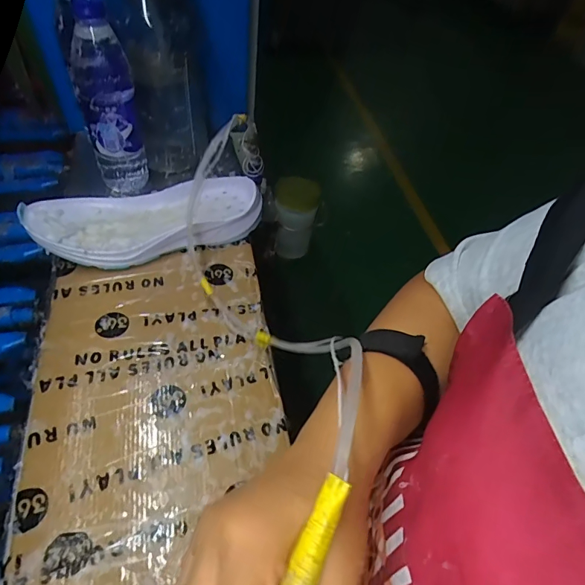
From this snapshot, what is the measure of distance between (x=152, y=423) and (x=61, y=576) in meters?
0.128

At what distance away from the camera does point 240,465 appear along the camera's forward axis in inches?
14.97

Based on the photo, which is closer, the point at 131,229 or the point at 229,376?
the point at 229,376

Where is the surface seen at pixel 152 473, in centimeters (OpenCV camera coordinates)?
(-12.3, 15.9, 36.8)

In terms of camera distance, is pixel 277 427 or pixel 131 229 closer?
pixel 277 427

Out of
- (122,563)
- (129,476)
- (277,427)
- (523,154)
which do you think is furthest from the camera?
(523,154)

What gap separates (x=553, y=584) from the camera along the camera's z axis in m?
0.142

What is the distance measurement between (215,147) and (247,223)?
10.7cm

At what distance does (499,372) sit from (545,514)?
5.9 cm

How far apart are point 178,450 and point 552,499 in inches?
12.34

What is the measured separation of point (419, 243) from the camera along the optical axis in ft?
6.160

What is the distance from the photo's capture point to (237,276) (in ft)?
1.695

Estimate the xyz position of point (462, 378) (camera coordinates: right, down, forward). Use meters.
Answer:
(0.090, 0.045, 0.221)

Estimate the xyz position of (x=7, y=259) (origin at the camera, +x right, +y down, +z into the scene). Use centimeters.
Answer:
(-37.5, -4.3, 55.0)

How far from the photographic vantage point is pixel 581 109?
62.9cm

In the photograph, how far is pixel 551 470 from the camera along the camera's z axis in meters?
0.154

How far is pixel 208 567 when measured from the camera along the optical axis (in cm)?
17.2

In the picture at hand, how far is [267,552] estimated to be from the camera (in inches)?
6.33

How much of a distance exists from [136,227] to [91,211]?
6.4cm

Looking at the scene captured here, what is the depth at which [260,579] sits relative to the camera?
0.512 ft

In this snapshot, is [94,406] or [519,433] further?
[94,406]

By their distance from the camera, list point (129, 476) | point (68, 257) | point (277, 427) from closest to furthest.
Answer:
1. point (129, 476)
2. point (277, 427)
3. point (68, 257)

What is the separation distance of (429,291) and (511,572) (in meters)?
0.194
